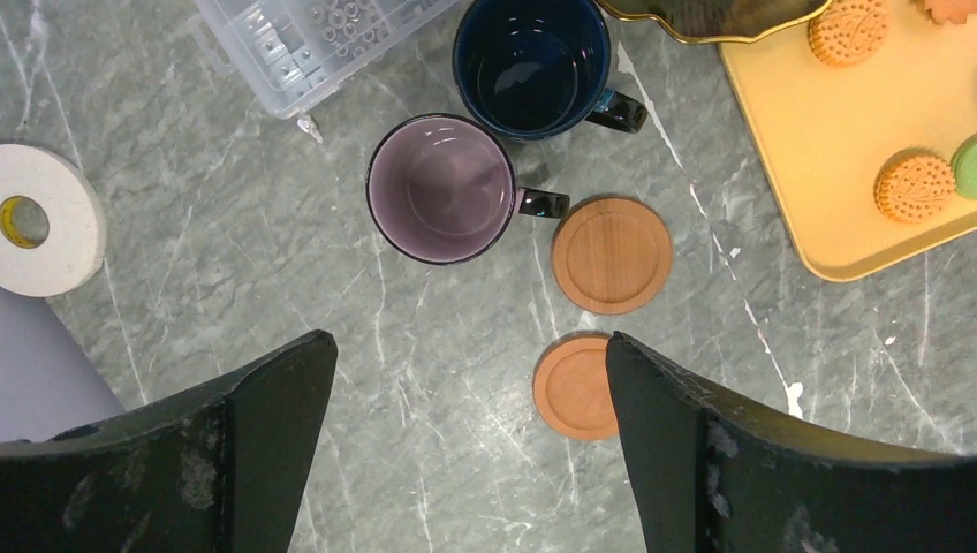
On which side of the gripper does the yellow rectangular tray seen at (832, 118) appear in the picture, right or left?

right

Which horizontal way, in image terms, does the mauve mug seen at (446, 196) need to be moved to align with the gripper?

right

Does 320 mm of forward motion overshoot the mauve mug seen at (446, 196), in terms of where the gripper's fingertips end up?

Yep

